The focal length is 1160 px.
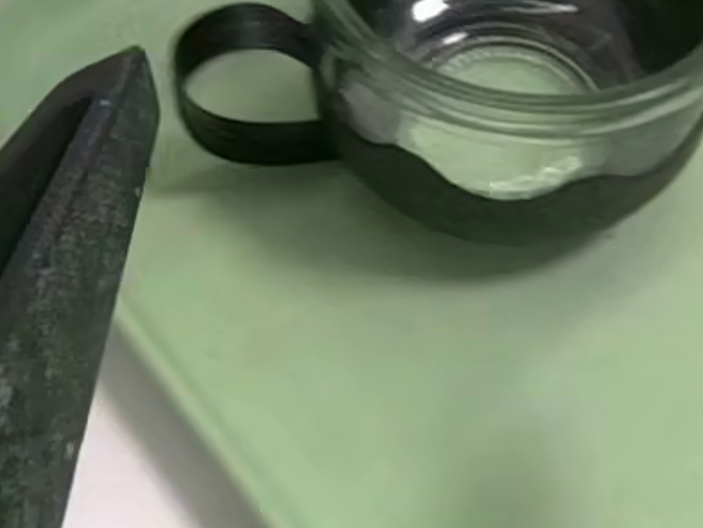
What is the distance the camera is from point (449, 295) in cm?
21.2

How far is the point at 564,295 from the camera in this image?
0.693 ft

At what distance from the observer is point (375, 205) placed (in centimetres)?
22.1

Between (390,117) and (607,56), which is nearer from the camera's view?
(390,117)

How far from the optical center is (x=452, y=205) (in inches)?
7.64

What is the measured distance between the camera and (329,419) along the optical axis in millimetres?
200

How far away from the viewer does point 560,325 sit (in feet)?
0.682

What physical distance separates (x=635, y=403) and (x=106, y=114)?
12.2 centimetres

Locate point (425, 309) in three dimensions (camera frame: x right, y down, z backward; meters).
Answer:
(0.014, 0.008, -0.210)

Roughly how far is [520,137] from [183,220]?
0.239 feet

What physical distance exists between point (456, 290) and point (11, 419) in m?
0.133

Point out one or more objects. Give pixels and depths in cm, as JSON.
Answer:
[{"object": "black holder", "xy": [515, 15], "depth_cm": 22.4}]

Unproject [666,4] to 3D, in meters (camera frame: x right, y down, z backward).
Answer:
(0.059, -0.049, -0.209)

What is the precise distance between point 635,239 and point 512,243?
29 mm

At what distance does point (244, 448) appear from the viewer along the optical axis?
0.198 meters

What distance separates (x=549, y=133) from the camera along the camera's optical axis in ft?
0.576
